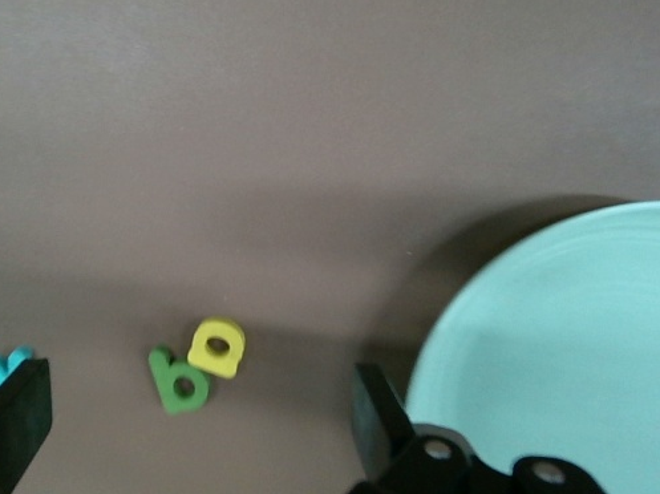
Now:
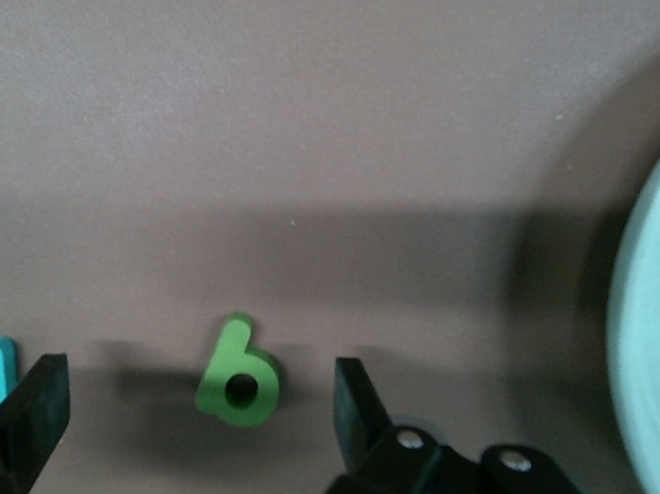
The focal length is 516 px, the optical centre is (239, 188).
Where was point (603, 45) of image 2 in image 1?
[442, 210]
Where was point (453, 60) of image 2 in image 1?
[343, 206]
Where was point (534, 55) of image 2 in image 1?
[396, 210]
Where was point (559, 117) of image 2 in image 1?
[408, 253]
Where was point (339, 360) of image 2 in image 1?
on the gripper
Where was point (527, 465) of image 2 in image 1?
on the gripper
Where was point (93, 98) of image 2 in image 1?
[98, 199]
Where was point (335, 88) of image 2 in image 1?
[262, 214]
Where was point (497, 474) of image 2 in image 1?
on the gripper
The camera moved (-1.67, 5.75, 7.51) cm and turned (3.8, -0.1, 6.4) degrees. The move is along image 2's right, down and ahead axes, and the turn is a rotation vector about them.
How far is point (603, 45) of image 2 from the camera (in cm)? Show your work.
Match in image 1: (442, 210)
Lens distortion: small
With the camera's turn undone = (442, 210) rotated by (-3.8, 0.1, -6.4) degrees = (447, 221)
Shift in y = 221 - 45 = 176 px
Pixels from centre = 221 - 188 = 33 px
Depth = (focal length × move down - pixels from centre × move ahead) / shift = (516 × 5.75 - 33 × 7.51) / 176 = (2967 - 247.83) / 176 = 2719.17 / 176 = 15.4 cm
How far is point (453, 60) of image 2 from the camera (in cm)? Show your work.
Match in image 1: (343, 206)
Lens distortion: small
With the camera's turn undone = (343, 206) rotated by (-3.8, 0.1, -6.4) degrees = (348, 229)
Shift in y = 229 - 60 = 169 px
Pixels from centre = 229 - 188 = 41 px
Depth = (focal length × move down - pixels from centre × move ahead) / shift = (516 × 5.75 - 41 × 7.51) / 169 = (2967 - 307.91) / 169 = 2659.09 / 169 = 15.7 cm
